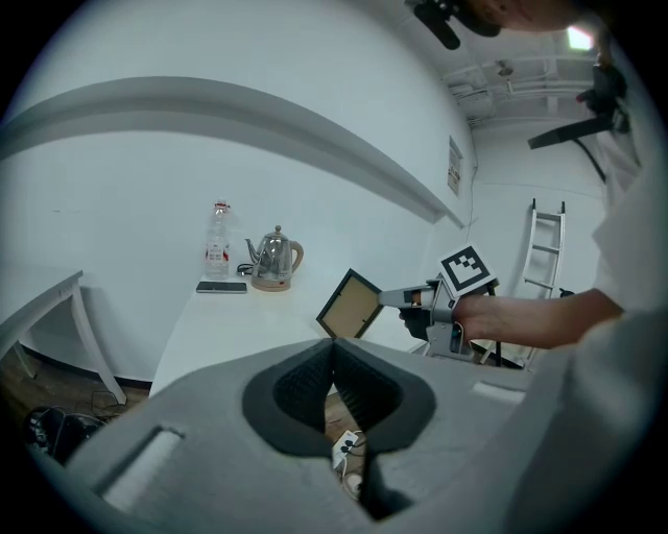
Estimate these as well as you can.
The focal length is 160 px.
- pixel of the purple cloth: Not in the image.
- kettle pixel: (276, 256)
